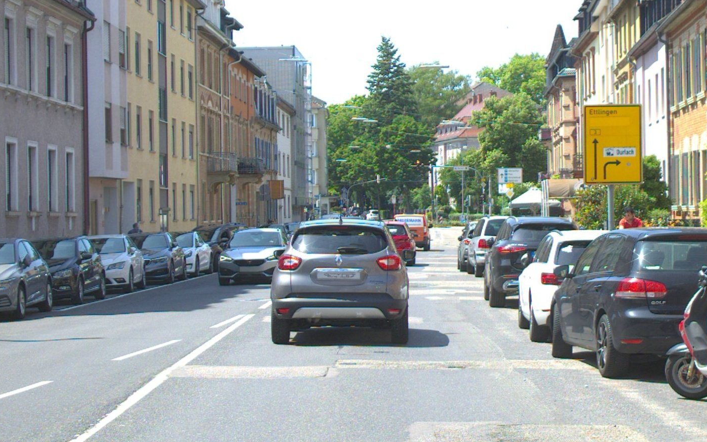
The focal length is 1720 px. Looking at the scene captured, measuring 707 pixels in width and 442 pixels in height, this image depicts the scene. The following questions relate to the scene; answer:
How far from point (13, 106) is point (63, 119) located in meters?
5.61

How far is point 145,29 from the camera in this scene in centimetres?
6428

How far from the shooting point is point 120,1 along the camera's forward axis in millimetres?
56710

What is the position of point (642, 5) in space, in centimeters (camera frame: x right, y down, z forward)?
(1159, -855, 6884)

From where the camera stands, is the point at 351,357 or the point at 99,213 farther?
the point at 99,213

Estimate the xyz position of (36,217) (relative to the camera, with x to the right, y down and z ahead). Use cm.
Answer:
(-867, -8, 4718)

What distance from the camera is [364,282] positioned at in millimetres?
20947

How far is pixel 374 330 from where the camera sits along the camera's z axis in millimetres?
20910

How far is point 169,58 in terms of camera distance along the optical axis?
6965 cm

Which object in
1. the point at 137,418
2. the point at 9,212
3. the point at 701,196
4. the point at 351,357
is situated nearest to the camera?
the point at 137,418

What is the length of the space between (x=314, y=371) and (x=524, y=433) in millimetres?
6084

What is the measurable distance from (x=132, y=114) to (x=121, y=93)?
78.4 inches

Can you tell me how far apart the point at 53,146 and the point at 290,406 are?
35.1 metres

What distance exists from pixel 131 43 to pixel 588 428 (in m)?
46.4

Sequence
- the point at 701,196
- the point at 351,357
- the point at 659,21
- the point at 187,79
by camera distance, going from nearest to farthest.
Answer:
the point at 351,357, the point at 701,196, the point at 659,21, the point at 187,79

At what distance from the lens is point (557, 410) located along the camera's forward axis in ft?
49.2

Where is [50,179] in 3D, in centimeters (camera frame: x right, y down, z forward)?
(-862, -117, 4901)

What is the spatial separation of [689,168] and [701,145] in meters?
2.64

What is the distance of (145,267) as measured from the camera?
4165 cm

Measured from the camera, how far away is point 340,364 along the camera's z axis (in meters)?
20.4

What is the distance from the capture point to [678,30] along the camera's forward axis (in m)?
56.6

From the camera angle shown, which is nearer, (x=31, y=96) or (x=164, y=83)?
(x=31, y=96)
